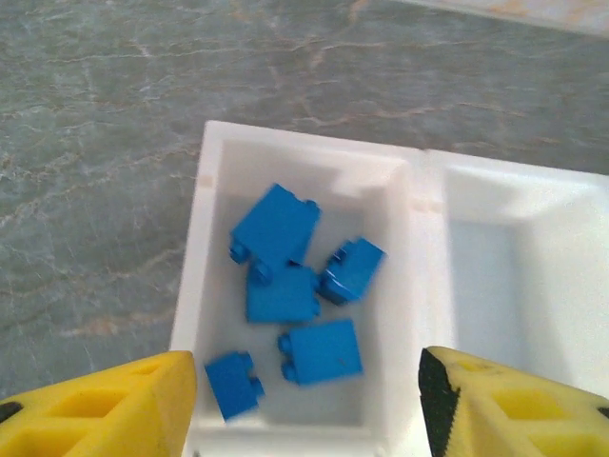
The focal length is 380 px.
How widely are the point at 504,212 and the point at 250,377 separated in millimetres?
207

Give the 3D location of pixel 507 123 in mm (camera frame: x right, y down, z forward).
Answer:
(185, -94, 330)

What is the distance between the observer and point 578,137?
1.112 ft

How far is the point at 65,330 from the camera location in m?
0.224

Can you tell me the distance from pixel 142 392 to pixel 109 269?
0.192 metres

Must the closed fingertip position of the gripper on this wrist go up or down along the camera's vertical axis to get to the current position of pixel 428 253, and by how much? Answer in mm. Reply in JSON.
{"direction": "up", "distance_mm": 22}

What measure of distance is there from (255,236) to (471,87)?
0.263 metres

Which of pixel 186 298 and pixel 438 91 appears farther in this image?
pixel 438 91

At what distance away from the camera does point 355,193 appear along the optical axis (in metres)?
0.245

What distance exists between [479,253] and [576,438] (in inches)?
9.59

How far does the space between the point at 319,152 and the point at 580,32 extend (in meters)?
0.371

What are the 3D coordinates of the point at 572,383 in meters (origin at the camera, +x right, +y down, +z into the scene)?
(0.165, 0.093, 0.225)

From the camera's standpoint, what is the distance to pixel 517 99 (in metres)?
0.340

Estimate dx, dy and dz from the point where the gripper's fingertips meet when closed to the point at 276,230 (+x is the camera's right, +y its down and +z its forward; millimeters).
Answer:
(-13, -34, 102)

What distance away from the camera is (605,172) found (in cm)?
33.2

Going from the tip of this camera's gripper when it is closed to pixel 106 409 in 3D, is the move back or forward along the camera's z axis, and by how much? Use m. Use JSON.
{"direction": "back", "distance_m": 0.022}

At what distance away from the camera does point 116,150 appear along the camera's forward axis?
0.262 meters

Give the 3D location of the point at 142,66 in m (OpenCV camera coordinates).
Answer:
(-0.121, -0.125, 0.286)

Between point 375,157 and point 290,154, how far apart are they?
4.7cm

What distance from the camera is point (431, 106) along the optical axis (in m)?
0.321

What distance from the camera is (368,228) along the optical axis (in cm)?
25.4

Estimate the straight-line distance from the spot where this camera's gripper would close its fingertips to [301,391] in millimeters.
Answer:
155

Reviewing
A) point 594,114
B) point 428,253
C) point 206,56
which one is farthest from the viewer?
point 594,114

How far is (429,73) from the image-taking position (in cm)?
33.2

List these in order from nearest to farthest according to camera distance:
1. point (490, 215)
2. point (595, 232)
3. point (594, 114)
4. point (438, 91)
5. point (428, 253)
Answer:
point (428, 253)
point (595, 232)
point (490, 215)
point (438, 91)
point (594, 114)

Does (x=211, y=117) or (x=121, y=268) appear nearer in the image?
(x=121, y=268)

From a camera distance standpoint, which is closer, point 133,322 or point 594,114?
point 133,322
